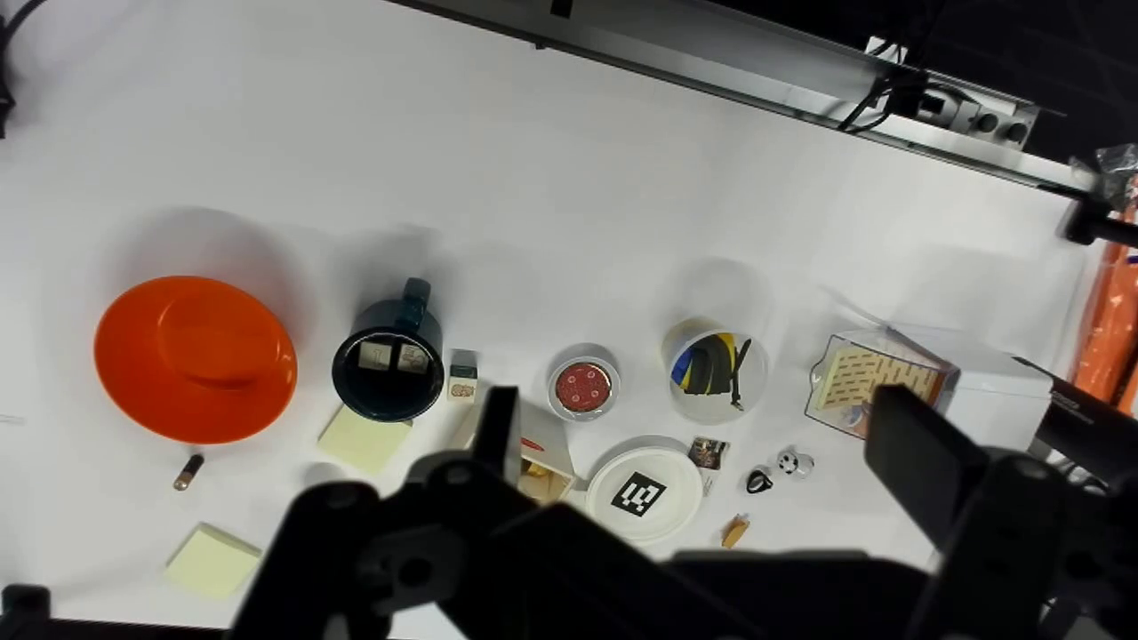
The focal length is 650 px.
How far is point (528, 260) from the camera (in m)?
0.70
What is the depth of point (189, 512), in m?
0.76
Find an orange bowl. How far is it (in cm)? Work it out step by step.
Location: (195, 355)
Endpoints: (175, 440), (215, 280)
Size in the image = √((215 − 175)² + (440 − 280)²) = 165 px
Physical size ≈ 16.3 cm
Distance from the camera = focal length × physical size / size in the image = 650 × 16.3 / 165 = 64.2 cm
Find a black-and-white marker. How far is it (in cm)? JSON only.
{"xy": [640, 494], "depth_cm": 83.7}
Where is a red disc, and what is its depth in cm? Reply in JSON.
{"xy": [582, 388], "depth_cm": 75.7}
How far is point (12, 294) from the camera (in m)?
0.64
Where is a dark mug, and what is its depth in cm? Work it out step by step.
Location: (388, 392)
Endpoints: (382, 301), (391, 422)
Size in the image = √((391 − 382)² + (422 − 301)²) = 121 px
Physical size ≈ 12.4 cm
Distance from the camera = focal length × physical size / size in the image = 650 × 12.4 / 121 = 66.6 cm
